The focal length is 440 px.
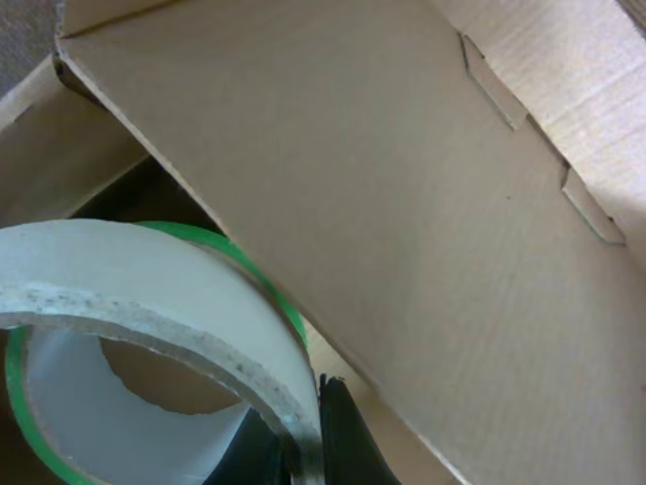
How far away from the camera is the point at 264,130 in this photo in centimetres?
9.3

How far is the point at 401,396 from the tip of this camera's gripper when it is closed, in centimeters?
2.1

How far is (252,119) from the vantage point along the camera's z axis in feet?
0.304

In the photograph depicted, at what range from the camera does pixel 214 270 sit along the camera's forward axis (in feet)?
0.267

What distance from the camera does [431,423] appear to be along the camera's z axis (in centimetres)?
8.9

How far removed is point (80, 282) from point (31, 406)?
0.271ft

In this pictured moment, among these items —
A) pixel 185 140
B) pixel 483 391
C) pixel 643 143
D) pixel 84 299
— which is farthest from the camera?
pixel 643 143

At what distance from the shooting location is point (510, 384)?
0.108 metres

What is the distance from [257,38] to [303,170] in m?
0.035

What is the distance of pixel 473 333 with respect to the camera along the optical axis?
10.7 centimetres

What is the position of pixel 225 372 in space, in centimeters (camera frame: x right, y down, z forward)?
(-1.5, 2.0, 6.8)

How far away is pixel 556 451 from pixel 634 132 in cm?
11.0

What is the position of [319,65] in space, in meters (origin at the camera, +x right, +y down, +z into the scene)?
(-0.001, -0.046, 0.112)

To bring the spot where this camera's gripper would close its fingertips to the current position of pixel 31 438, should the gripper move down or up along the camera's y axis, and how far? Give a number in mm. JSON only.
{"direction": "down", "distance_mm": 20}

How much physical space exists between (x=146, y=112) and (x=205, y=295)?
36 millimetres

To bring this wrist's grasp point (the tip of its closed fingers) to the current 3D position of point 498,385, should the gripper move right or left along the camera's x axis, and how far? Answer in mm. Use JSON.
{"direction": "right", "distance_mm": 46}

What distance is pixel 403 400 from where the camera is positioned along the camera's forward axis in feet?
0.288

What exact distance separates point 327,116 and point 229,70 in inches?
1.02

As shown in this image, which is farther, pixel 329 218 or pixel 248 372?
pixel 329 218

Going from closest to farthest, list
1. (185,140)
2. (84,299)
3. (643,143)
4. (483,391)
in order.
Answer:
(84,299) < (185,140) < (483,391) < (643,143)

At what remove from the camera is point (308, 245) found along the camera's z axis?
8.9 cm

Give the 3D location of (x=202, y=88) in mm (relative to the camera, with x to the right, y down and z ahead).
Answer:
(-25, -31, 88)

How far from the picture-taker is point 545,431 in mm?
108

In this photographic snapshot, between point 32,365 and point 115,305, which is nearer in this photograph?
point 115,305

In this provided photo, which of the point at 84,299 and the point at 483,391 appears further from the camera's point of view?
the point at 483,391

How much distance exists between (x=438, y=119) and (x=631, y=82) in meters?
0.066

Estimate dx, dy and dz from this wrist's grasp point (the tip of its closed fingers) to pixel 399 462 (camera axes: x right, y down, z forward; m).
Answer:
(0.037, 0.060, 0.094)
